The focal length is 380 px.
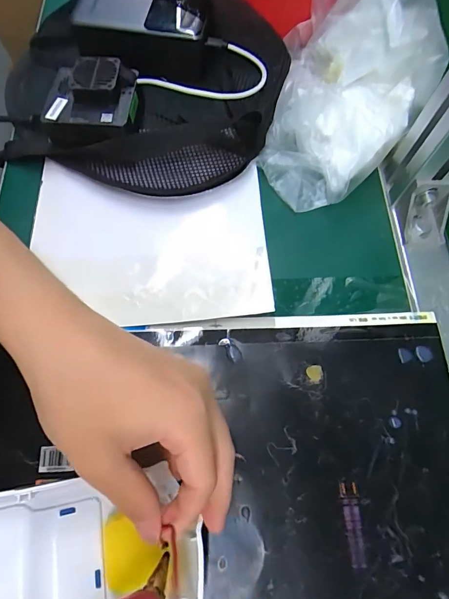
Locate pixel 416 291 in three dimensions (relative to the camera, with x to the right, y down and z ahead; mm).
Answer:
(156, -7, 308)

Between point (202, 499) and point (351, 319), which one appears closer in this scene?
point (202, 499)

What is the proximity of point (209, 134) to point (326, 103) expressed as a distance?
10.3 cm

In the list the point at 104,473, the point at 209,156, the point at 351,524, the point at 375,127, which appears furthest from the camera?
the point at 209,156

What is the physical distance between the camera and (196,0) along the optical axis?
0.348 m

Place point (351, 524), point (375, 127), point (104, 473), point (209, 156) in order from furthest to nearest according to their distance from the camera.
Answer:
point (209, 156)
point (375, 127)
point (351, 524)
point (104, 473)

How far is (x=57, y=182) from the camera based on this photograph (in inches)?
13.13

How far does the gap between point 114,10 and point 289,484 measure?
1.448 ft

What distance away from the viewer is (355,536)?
25.0 cm

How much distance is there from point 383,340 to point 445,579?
14.9cm

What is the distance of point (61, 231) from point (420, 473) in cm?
33.2

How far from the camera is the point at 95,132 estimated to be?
1.060 ft

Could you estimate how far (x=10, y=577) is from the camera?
0.220 m

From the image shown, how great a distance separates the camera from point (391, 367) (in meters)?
0.284

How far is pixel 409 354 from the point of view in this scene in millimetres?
288

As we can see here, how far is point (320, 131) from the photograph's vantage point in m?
0.316

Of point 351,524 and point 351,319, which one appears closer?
point 351,524

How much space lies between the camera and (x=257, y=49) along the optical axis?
0.355 m

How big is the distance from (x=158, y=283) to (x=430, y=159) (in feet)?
0.753

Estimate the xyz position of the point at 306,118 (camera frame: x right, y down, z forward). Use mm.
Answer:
(70, -155, 317)

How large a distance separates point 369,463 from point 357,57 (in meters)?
0.331

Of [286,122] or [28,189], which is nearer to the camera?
[286,122]

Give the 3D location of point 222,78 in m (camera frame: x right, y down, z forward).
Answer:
(-0.003, -0.231, 0.384)
